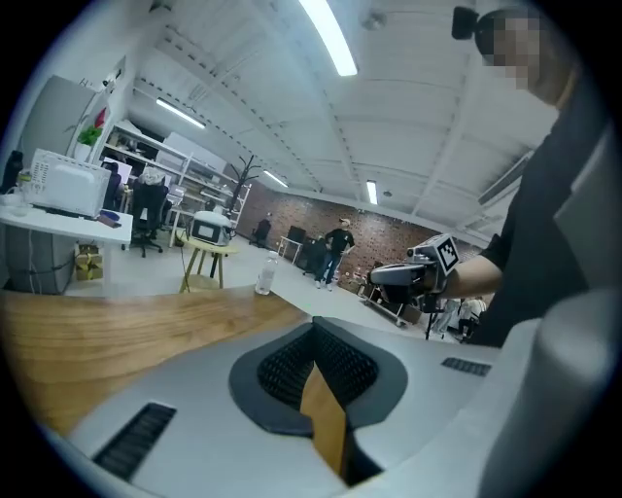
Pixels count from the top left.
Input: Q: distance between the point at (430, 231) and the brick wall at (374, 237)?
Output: It's about 1.82 metres.
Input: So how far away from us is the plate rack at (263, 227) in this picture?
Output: I can't tell, because I don't see any plate rack.
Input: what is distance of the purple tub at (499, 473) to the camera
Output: The camera can't see the purple tub from here.
